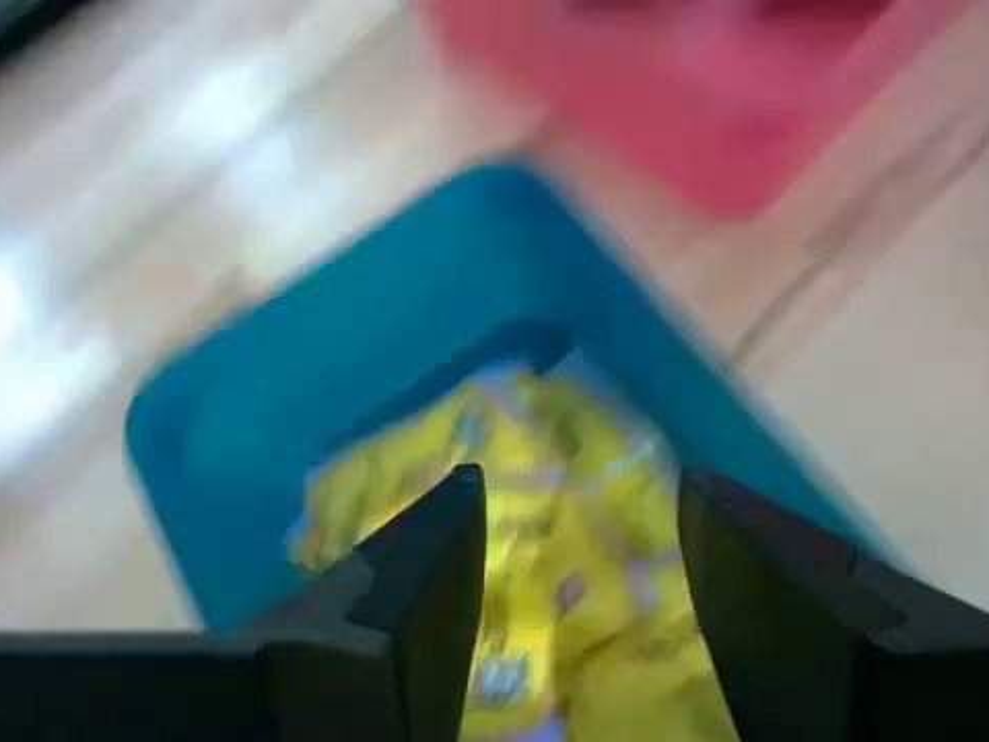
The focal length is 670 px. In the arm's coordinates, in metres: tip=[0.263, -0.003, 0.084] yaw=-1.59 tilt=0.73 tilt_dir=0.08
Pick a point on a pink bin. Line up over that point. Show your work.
Pink bin: at (720, 85)
Going straight down, the gripper lands at: (586, 551)
Gap right in the picture ≈ 0.058 m
Gap up in the picture ≈ 0.178 m
Picture right, in the arm's axes = (cos(yaw), sin(yaw)) = (cos(-1.59), sin(-1.59)) = (-0.019, -1.000)
Picture up, in the arm's axes = (-sin(yaw), cos(yaw)) = (1.000, -0.019)
Move = gap right × picture right + gap up × picture up = 0.058 × (-0.019, -1.000) + 0.178 × (1.000, -0.019) = (0.177, -0.061) m
Goal = tip + move = (0.263, -0.003) + (0.177, -0.061) = (0.440, -0.064) m
Distance to move = √(0.177² + (-0.061)²) = 0.187 m
Lined up before moving (within 0.02 m)? 0.187 ≥ 0.02, so no
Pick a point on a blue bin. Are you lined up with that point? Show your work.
Blue bin: at (479, 285)
Going straight down, the gripper lands at: (586, 551)
Gap right in the picture ≈ -0.031 m
Gap up in the picture ≈ 0.079 m
Picture right, in the arm's axes = (cos(yaw), sin(yaw)) = (cos(-1.59), sin(-1.59)) = (-0.019, -1.000)
Picture up, in the arm's axes = (-sin(yaw), cos(yaw)) = (1.000, -0.019)
Move = gap right × picture right + gap up × picture up = -0.031 × (-0.019, -1.000) + 0.079 × (1.000, -0.019) = (0.080, 0.029) m
Goal = tip + move = (0.263, -0.003) + (0.080, 0.029) = (0.343, 0.026) m
Distance to move = √(0.080² + 0.029²) = 0.085 m
Lined up (within 0.02 m)? 0.085 ≥ 0.02, so no
